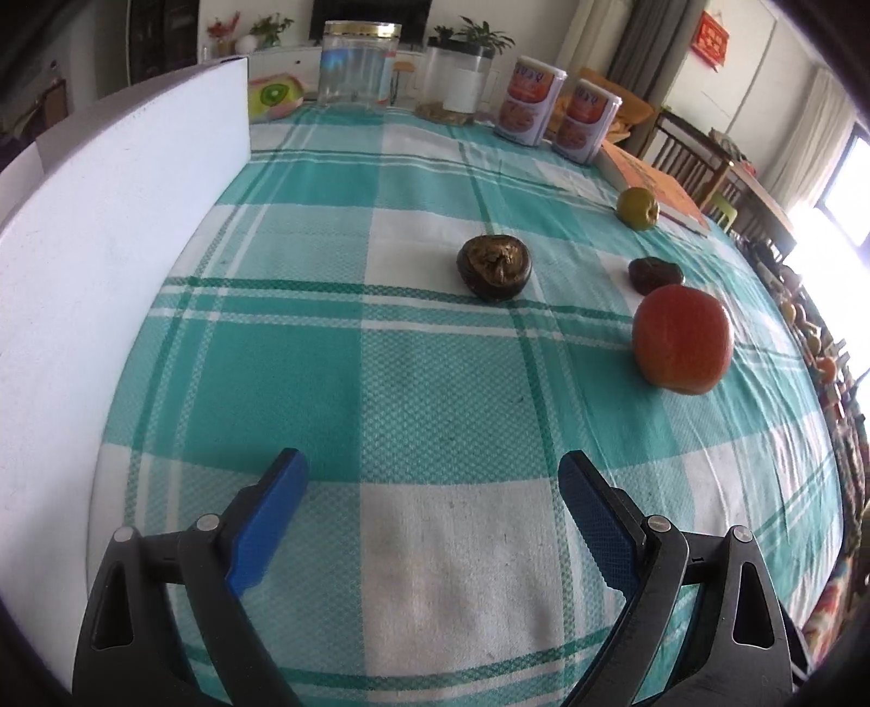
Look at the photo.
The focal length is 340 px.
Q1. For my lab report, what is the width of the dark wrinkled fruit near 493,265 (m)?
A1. Roughly 0.041 meters.

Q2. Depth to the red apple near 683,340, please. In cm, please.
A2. I'd say 13.7 centimeters.

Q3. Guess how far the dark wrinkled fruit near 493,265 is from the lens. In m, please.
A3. Looks like 0.165 meters.

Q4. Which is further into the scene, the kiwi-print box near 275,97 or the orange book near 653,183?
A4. The farther one is the orange book.

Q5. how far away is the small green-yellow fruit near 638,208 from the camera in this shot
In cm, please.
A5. Looks like 26.9 centimeters.

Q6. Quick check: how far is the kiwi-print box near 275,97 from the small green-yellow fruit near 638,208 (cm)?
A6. About 41.0 centimeters, straight-line.

